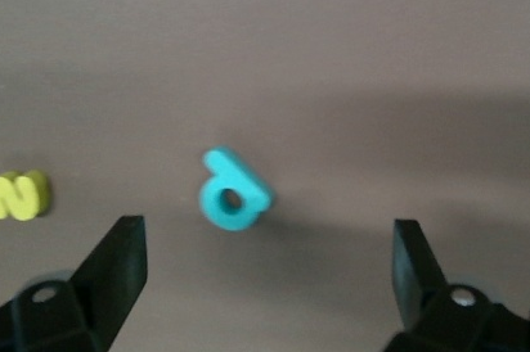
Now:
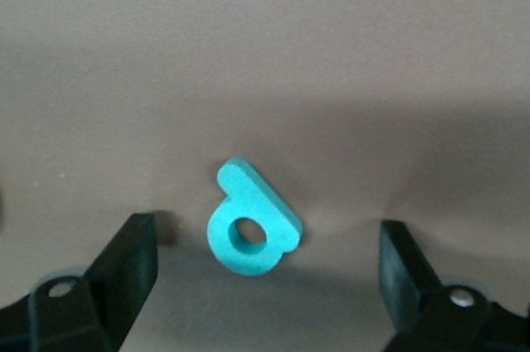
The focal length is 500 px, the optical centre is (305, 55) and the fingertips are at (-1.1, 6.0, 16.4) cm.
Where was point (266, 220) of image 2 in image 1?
[243, 190]
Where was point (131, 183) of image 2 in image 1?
[146, 169]
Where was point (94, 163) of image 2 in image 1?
[118, 156]
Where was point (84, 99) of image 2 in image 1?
[107, 109]
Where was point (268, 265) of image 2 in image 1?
[248, 222]
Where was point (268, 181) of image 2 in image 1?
[245, 161]
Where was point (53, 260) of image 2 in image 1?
[94, 230]
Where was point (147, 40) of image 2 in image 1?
[150, 60]
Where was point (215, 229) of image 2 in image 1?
[205, 198]
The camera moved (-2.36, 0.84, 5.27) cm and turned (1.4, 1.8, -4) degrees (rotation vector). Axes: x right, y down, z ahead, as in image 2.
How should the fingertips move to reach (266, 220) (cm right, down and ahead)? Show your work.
Same point in image 1: (243, 190)
Lens distortion: small
Corrected for the turn = (243, 190) rotated by (-1.4, -1.8, 4) degrees = (217, 199)
Shift in x = 217 - 266 = -49 px
Pixels from centre = 217 - 305 = -88 px
Depth = (focal length * move right - pixels from centre * move ahead) / shift = (500 * (-2.36) - (-88) * 5.27) / (-49) = (-1180 - (-463.76)) / (-49) = -716.24 / (-49) = 14.6 cm
Right of the camera = (x - centre x) * depth / focal length = (266 - 305) * 14.6 / 500 = -1.1 cm
Down from the camera = (y - centre y) * depth / focal length = (220 - 55) * 14.6 / 500 = 4.8 cm
From the fingertips = (right, down, depth) - fingertips = (-1.1, 4.8, 14.6) - (-1.1, 6.0, 16.4) = (0.0, -1.2, -1.8) cm
Would closing now pinch that exact spot? maybe
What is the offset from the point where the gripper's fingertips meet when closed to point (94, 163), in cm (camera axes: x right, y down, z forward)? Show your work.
Same point in image 1: (118, 156)
Lens distortion: small
Corrected for the turn = (118, 156) rotated by (-1.4, -1.8, 4) degrees = (92, 156)
Shift in y = 156 - 163 = -7 px, too small to triangulate
Depth by eye ~ 15.6 cm
Right of the camera = (x - centre x) * depth / focal length = (94 - 305) * 15.6 / 500 = -6.6 cm
Down from the camera = (y - centre y) * depth / focal length = (163 - 55) * 15.6 / 500 = 3.4 cm
From the fingertips = (right, down, depth) - fingertips = (-6.6, 3.4, 15.6) - (-1.1, 6.0, 16.4) = (-5.5, -2.6, -0.8) cm
Would closing now pinch that exact spot? no
